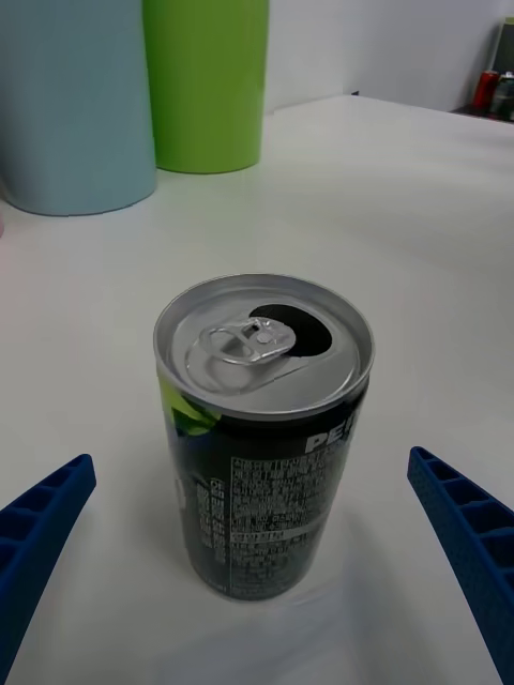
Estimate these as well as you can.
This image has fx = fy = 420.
is there a can here
Answer:
yep
